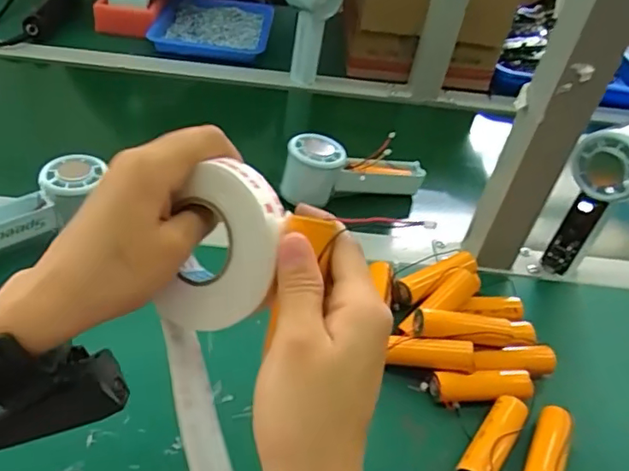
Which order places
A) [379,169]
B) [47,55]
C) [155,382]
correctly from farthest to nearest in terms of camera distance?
[47,55], [379,169], [155,382]

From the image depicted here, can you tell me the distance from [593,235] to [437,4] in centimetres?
39.4

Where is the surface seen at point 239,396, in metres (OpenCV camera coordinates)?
(-0.054, 0.115, 0.391)

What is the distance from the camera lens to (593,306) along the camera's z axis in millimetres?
513

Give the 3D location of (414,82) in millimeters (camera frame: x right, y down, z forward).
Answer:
(141, -218, 793)

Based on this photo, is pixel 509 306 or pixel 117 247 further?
pixel 509 306

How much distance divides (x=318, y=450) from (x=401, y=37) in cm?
69.3

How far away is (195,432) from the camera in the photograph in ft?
0.908

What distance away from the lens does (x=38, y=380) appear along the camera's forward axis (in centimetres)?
24.5

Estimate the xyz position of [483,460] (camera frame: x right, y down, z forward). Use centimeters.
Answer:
(10.8, 14.5, 36.8)

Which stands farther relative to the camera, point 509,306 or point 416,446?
point 509,306

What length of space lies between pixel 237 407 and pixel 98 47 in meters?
0.624

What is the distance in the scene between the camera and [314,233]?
24.8cm

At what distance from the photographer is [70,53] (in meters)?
0.741

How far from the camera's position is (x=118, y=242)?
0.236m

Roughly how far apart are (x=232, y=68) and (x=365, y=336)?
2.102 ft

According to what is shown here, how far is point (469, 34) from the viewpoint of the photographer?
74.9 cm

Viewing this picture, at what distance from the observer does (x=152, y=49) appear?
0.767m

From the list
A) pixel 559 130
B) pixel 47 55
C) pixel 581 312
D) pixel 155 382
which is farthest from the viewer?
pixel 47 55

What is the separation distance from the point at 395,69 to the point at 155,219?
2.072ft

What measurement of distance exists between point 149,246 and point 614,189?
1.280ft

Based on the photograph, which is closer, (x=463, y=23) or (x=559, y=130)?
(x=559, y=130)

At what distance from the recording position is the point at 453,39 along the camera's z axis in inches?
29.49
